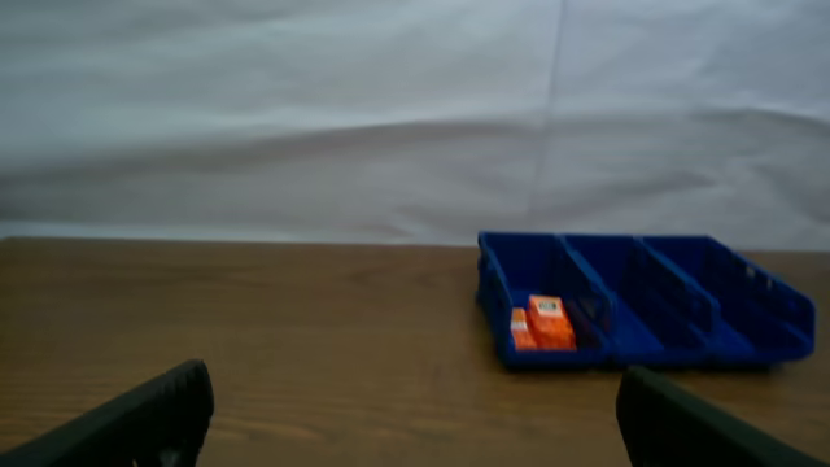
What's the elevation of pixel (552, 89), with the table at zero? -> ~236mm
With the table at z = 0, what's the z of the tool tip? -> ~217mm
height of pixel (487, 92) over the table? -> ~229mm
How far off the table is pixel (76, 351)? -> ~0mm
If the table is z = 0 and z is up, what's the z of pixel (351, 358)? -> ~0mm
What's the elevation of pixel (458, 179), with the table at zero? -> ~107mm
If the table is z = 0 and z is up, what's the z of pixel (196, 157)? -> ~128mm
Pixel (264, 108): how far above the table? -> ~197mm
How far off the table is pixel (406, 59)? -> ~264mm
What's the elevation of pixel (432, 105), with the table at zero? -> ~209mm
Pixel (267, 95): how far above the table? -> ~214mm
